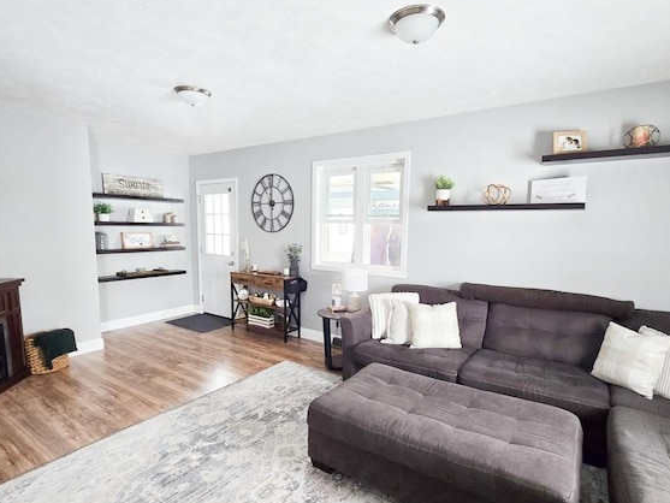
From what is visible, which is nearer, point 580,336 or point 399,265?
point 580,336

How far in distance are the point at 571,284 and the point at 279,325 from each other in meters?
3.18

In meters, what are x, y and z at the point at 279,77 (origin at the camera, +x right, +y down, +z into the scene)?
(-0.39, -1.23, 2.49)

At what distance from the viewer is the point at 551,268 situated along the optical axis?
2900 mm

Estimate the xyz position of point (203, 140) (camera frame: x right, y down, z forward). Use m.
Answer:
(-1.63, -1.37, 4.34)

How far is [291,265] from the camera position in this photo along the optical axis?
4347mm

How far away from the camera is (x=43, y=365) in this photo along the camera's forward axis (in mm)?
3226

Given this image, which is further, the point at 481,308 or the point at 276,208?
the point at 276,208

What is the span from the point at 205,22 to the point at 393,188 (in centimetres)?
235

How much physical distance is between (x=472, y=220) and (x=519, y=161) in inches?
24.1

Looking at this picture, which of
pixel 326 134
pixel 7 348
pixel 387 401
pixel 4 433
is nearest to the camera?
pixel 387 401

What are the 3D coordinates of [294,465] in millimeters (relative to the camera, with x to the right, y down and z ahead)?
(-245, 1276, 2034)

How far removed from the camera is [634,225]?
103 inches

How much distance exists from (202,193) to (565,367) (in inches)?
195

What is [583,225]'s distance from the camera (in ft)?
9.08

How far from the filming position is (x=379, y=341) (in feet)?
9.76

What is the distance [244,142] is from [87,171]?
1.76 m

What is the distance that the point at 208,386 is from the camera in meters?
3.02

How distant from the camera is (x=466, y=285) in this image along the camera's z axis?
122 inches

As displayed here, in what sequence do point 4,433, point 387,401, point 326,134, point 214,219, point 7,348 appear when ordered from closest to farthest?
1. point 387,401
2. point 4,433
3. point 7,348
4. point 326,134
5. point 214,219

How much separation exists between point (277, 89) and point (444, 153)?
1.64 m

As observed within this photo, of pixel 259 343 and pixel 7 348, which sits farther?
pixel 259 343

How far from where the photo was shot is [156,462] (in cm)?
205
